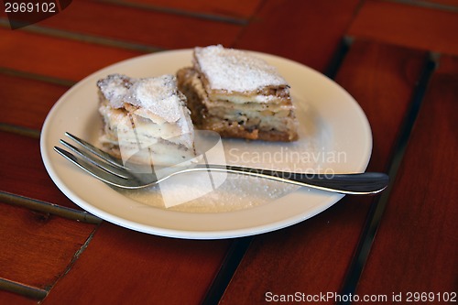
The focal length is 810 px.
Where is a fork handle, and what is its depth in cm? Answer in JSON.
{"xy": [315, 179], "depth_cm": 43.3}
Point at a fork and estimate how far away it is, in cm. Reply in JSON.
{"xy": [136, 179], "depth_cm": 45.0}
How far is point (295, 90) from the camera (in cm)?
52.7
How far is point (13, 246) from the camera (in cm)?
41.0
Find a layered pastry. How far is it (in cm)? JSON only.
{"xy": [237, 95], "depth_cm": 49.7}
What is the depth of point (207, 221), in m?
0.409
